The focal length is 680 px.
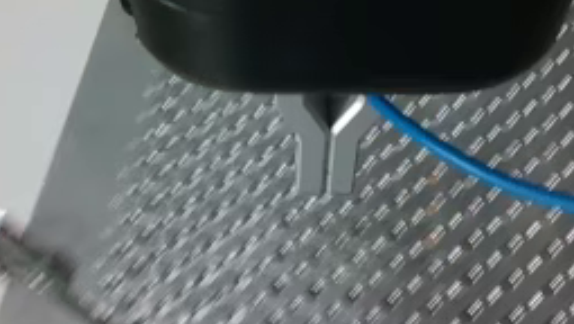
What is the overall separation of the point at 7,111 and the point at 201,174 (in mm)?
150

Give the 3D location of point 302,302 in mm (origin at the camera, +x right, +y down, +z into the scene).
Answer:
(8, 75, 367)

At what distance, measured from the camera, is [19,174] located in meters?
0.431

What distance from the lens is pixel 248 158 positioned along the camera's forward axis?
1.352 ft

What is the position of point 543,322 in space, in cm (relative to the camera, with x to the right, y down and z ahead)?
(12.9, 8.1, 35.0)

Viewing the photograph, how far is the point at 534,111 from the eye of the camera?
40.9cm

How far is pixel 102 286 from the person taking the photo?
1.254 feet

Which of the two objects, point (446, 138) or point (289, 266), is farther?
point (446, 138)

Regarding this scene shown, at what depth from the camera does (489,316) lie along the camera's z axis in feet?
1.163

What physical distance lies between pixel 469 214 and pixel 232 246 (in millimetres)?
133

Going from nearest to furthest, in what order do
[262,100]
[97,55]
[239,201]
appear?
1. [239,201]
2. [262,100]
3. [97,55]

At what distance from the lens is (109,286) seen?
1.251 ft

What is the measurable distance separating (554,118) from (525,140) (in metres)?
0.024

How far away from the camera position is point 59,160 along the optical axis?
0.425m

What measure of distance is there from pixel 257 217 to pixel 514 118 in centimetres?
16.3

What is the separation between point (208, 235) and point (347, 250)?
80 millimetres

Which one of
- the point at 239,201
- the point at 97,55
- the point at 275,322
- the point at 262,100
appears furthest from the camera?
the point at 97,55

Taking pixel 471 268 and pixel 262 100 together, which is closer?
pixel 471 268

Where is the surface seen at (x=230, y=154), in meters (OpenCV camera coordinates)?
(-0.034, -0.005, 0.415)

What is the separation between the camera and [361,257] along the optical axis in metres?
0.376

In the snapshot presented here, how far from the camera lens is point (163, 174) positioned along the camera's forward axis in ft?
1.353

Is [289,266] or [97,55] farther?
[97,55]

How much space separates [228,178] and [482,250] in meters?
0.149
